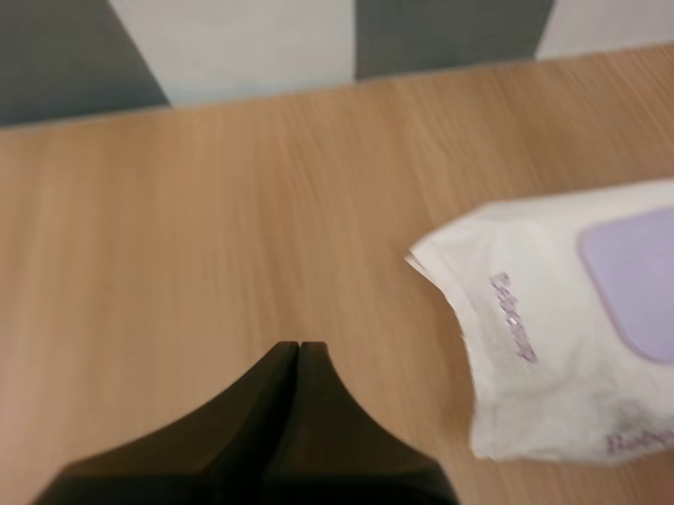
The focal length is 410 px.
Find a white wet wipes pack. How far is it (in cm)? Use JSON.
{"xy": [555, 283], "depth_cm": 19.1}
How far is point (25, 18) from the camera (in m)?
0.264
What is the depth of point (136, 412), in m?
0.237
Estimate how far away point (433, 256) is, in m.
0.226
